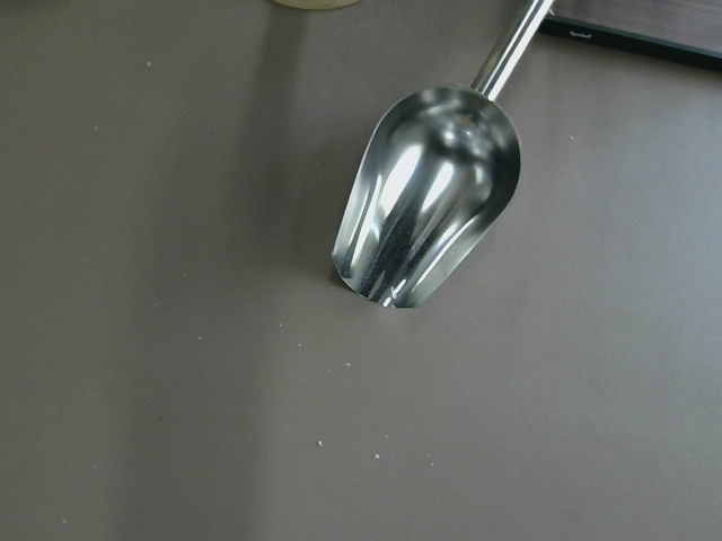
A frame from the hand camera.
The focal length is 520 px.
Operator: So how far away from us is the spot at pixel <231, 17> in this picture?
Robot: 366 mm
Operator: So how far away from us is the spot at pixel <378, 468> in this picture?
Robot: 358 mm
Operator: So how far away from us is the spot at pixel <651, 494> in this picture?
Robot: 371 mm
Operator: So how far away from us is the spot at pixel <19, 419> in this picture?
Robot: 341 mm
